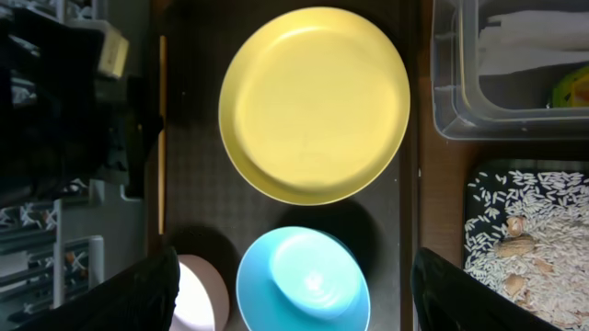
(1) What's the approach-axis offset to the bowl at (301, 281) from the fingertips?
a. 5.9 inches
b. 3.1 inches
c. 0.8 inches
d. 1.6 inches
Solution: a.
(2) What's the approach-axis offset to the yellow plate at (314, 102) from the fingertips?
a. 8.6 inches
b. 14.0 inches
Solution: a.
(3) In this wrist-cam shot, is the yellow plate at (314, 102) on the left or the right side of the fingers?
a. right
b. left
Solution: a.
